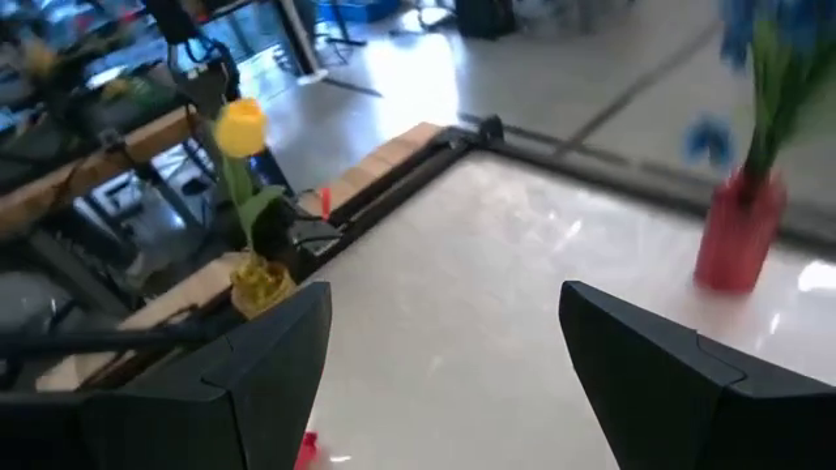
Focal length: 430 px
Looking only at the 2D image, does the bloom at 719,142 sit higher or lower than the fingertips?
The bloom at 719,142 is higher in the 2D image.
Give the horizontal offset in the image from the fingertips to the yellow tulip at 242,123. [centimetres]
14.2 cm to the left, approximately.
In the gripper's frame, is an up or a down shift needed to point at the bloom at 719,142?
It's up.
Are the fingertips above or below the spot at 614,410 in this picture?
The fingertips appear above the spot at 614,410 in the picture.
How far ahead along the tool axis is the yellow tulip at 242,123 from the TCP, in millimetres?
Around 232 mm forward.
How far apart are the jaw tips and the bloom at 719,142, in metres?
About 0.193 m straight-line.
